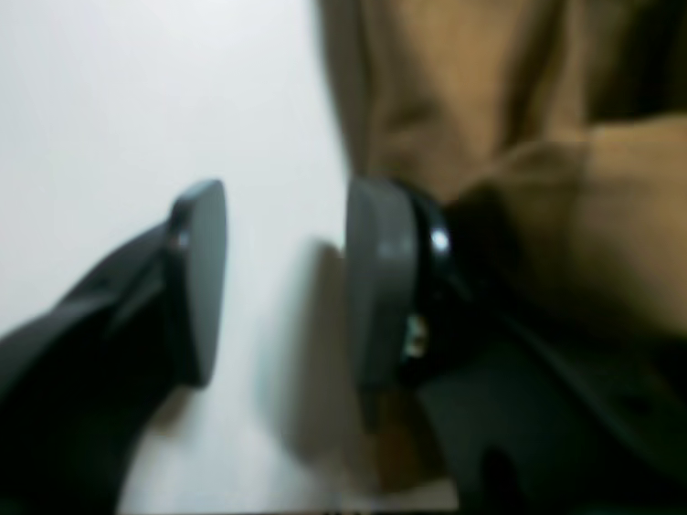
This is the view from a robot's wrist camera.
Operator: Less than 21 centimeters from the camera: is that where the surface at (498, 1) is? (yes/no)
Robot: Yes.
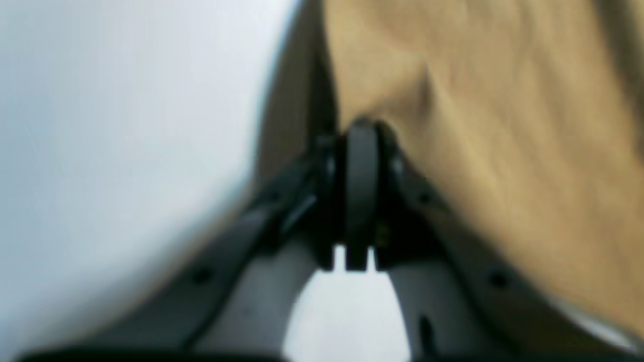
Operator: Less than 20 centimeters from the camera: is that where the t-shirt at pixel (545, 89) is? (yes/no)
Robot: Yes.
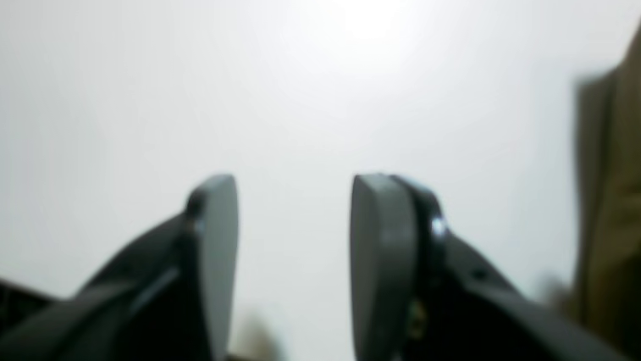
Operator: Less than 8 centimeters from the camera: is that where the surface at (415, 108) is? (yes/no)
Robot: No.
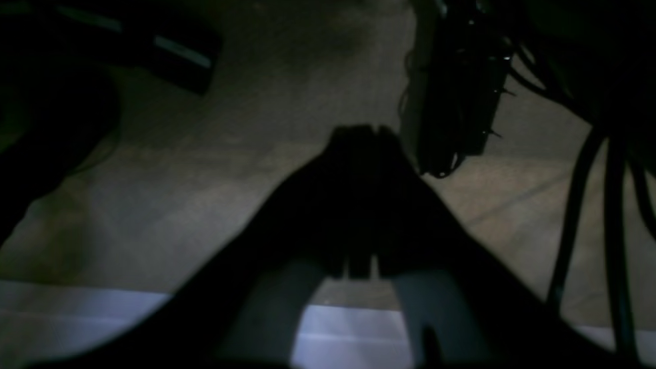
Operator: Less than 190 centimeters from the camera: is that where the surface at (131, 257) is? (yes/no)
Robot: Yes.
